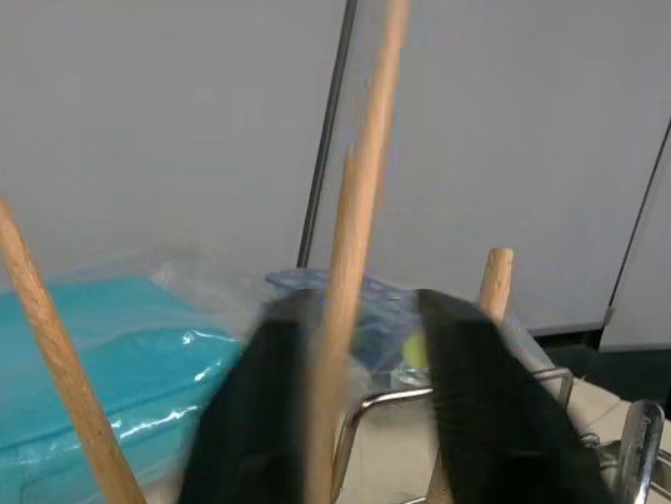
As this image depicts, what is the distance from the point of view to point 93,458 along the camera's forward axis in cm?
9.8

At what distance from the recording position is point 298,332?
0.245ft

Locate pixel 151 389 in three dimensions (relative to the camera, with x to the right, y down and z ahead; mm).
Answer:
(-110, 83, 291)

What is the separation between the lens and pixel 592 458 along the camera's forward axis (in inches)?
2.77

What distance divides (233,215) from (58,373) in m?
0.73

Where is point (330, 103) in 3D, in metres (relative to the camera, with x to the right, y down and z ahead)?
(-0.009, -0.247, 0.829)

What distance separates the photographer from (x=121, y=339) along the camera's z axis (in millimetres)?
310

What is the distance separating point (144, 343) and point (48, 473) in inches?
3.90

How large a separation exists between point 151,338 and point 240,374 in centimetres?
27.5

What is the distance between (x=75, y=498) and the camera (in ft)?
0.81

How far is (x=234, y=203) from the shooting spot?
82.0 centimetres

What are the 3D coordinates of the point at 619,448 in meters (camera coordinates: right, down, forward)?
(0.116, 0.080, 0.201)

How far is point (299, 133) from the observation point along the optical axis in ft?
2.74

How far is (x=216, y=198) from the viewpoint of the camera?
79.8cm

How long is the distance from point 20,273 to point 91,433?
4.1 cm

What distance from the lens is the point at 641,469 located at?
7.65 inches
